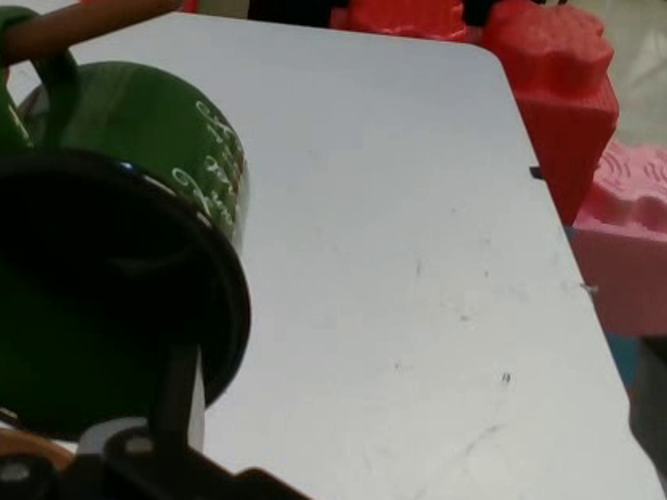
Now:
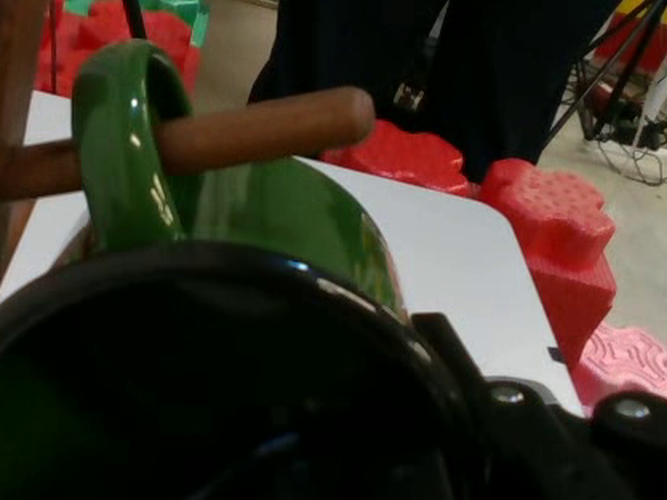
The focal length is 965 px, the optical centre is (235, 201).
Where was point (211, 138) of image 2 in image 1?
[76, 21]
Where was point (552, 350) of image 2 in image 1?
[533, 170]
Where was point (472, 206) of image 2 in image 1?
[465, 50]
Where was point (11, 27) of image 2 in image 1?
out of view
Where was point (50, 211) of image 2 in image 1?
hidden
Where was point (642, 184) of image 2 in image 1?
out of view
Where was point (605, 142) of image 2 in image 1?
out of view
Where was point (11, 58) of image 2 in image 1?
out of view
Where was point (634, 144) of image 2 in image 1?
out of view
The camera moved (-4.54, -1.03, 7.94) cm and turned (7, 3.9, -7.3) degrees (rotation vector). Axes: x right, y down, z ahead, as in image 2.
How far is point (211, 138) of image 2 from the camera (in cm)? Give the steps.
Same point in image 1: (76, 21)
Lens distortion: small
With the camera's turn undone = (76, 21) rotated by (-7, -3.9, 7.3) degrees = (28, 116)
Parallax in x = 28 - 211 = -183 px
Pixels from centre = 28 - 235 = -207 px
Depth = (focal length * move right - pixels from centre * move ahead) / parallax = (965 * (-4.54) - (-207) * 7.94) / (-183) = (-4381.1 - (-1643.58)) / (-183) = -2737.52 / (-183) = 15.0 cm
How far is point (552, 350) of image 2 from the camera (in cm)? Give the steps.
Same point in image 1: (533, 170)
Lens distortion: small
With the camera's turn undone = (533, 170) rotated by (-7, -3.9, 7.3) degrees = (458, 321)
Parallax in x = 458 - 552 = -94 px
Pixels from centre = 458 - 235 = 223 px
Depth = (focal length * move right - pixels from centre * move ahead) / parallax = (965 * (-4.54) - 223 * 7.94) / (-94) = (-4381.1 - 1770.62) / (-94) = -6151.72 / (-94) = 65.4 cm
